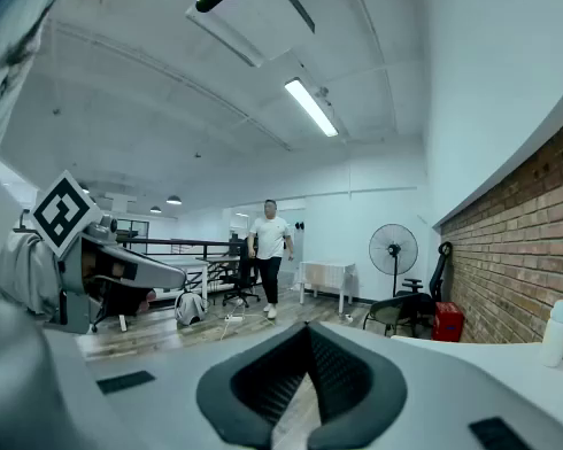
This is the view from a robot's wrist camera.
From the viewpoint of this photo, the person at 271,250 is 2.42 m away.
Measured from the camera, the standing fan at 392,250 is 2.20 m away.
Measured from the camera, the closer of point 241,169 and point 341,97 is point 341,97.
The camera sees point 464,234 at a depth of 1.03 m.
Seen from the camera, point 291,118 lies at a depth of 2.85 m.
